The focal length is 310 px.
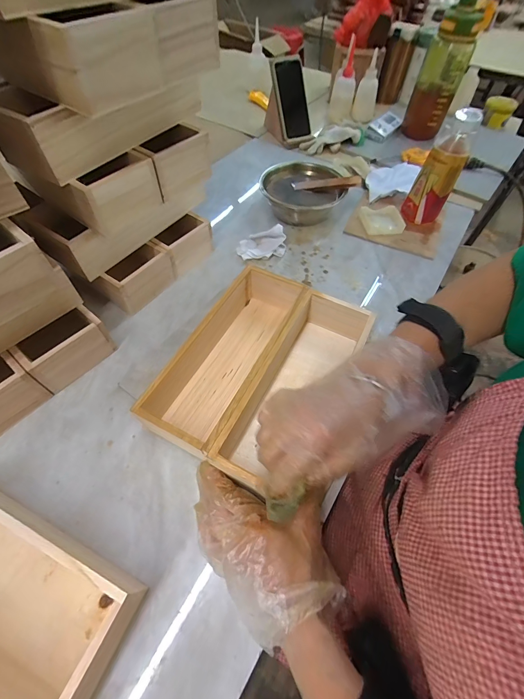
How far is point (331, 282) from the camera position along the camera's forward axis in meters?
0.555

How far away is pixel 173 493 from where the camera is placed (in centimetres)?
35.5

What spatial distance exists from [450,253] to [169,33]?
22.34 inches

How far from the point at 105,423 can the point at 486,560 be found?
15.85 inches

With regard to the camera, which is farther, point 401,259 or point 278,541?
point 401,259

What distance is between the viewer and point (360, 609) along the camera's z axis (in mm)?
331

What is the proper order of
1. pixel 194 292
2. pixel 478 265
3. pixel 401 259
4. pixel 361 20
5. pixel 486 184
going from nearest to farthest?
1. pixel 194 292
2. pixel 401 259
3. pixel 486 184
4. pixel 361 20
5. pixel 478 265

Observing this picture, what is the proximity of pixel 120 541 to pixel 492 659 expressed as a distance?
32.1 cm

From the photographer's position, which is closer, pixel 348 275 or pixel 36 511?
pixel 36 511

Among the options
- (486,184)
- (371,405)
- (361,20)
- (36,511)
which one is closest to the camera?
(371,405)

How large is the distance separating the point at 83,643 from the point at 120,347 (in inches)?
13.10

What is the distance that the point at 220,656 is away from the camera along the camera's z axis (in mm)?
280

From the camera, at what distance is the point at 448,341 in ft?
0.920

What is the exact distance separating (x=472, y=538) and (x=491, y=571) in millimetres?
18

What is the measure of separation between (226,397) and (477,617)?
0.304m

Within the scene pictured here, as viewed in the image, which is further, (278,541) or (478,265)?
(478,265)

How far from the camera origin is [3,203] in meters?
0.312

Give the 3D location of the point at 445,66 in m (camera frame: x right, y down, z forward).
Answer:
(0.469, -0.723, 0.787)

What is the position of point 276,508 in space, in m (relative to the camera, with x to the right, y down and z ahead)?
(0.012, 0.138, 0.267)

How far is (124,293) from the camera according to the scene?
464 millimetres

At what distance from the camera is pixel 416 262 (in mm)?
597

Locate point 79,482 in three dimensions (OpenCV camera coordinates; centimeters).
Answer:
(-21.2, 15.4, 35.7)

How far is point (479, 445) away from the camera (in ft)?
0.738
